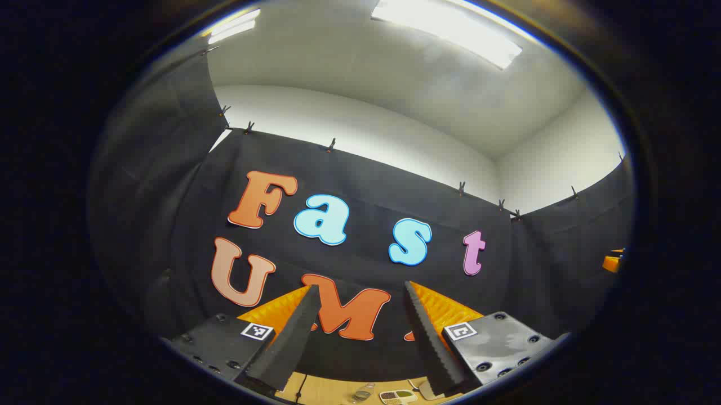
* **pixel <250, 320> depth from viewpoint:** 63 mm
